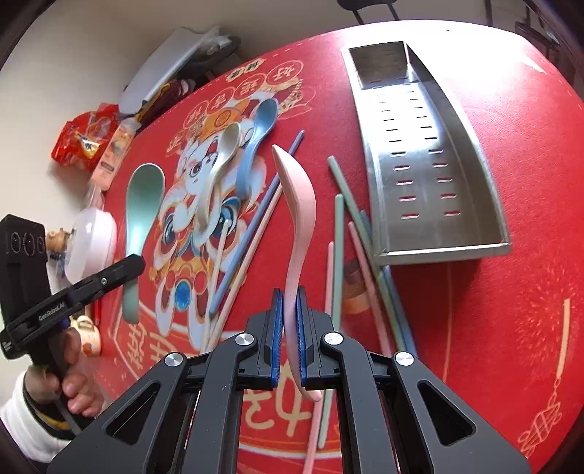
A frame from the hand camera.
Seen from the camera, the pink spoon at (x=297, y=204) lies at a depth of 10.0 cm.
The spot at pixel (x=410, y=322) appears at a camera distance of 14.1 cm.
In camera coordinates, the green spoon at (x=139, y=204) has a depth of 16.9 cm.
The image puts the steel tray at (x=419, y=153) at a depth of 17.1 cm.
